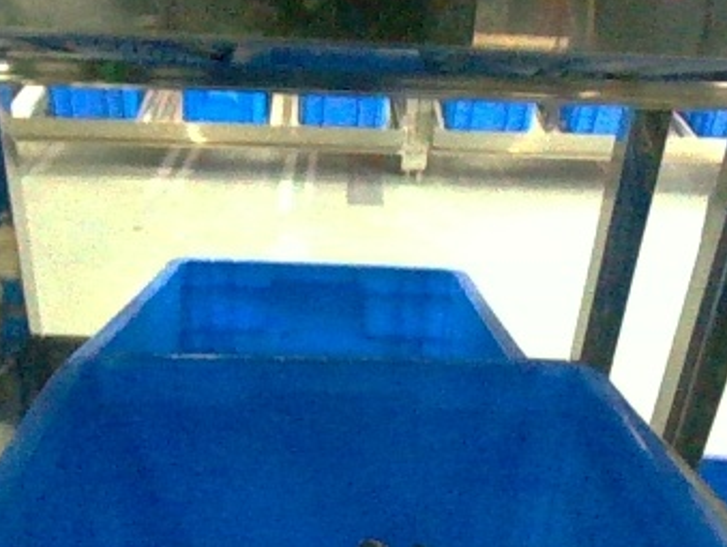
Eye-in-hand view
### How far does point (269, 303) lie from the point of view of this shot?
approx. 0.964 meters

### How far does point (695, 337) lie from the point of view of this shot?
approx. 0.912 meters

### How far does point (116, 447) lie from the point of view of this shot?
approx. 0.517 meters

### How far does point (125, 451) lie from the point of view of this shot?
approx. 0.523 meters

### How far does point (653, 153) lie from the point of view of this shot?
approx. 0.904 meters

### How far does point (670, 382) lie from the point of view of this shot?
approx. 0.922 meters

